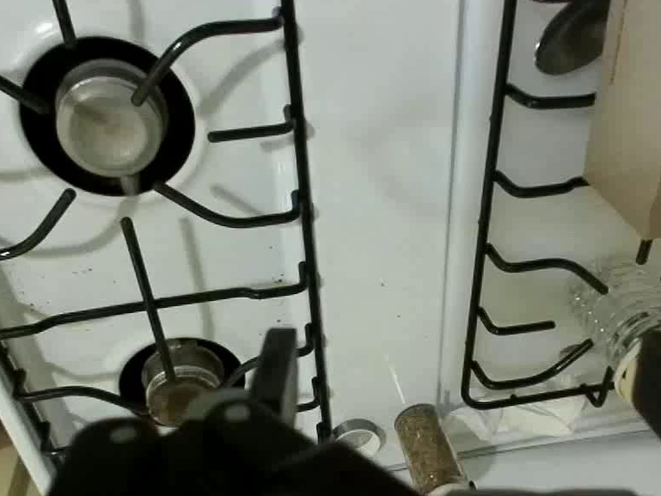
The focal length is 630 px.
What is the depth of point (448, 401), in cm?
56.8
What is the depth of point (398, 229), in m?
0.451
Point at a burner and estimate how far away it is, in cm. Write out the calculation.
Position in the image: (113, 146)
Edges: (97, 194), (118, 40)
Size in the image = sqrt((118 - 97)^2 + (194 - 40)^2) = 155 px
Real size: about 10.0 cm
Distance from the camera = focal length * real size / size in the image = 630 * 10.0 / 155 = 40.6 cm
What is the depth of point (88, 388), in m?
0.473
